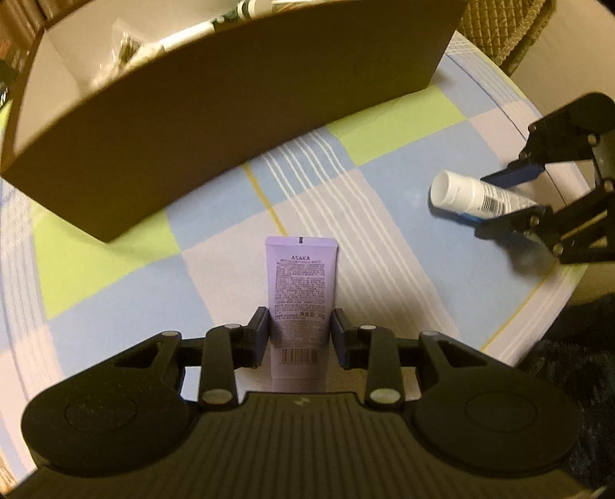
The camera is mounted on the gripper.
Input: How far off is the spot at (143, 260) from whoever took this picture? Roughly is fine.
Output: 0.18m
Input: depth of the spot at (156, 179)
Roughly is fine.
Output: 0.16m
Input: Tell me how far into the scene the spot at (167, 101) sits, measured from the camera. Roughly is fine.
Output: 0.12m
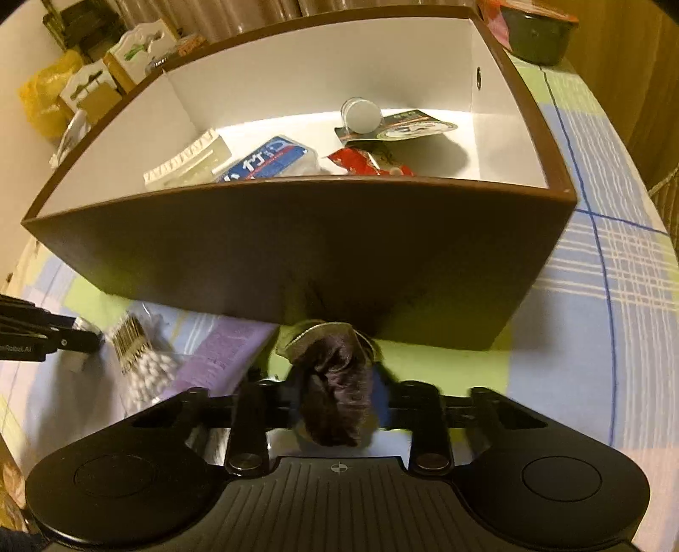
Input: How far off is the spot at (541, 298) from whoever took this picture? Roughly is fine.
Output: 0.17m
Input: depth of the spot at (354, 135)
Roughly is fine.
Output: 0.25m
Input: Tell me how far into the scene the spot at (289, 91) sits, measured from the camera. Roughly is fine.
Output: 0.28m
